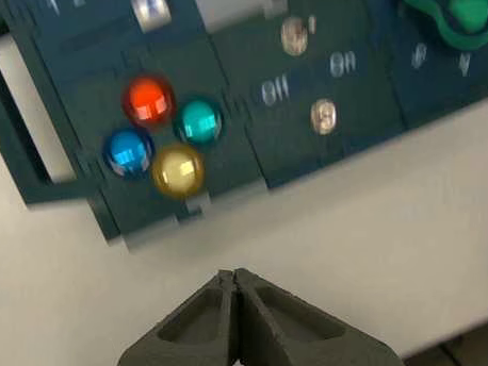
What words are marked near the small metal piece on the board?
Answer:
"On" and "Off"
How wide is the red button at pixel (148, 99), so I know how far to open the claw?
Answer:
0.029 metres
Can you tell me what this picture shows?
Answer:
A blurry view from above of a dark board with shiny colored domes and metal fittings on a pale table, with a dark gripper at the bottom edge.
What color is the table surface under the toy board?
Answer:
Off-white
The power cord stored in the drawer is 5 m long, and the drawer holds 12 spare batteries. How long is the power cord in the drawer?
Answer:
5 m
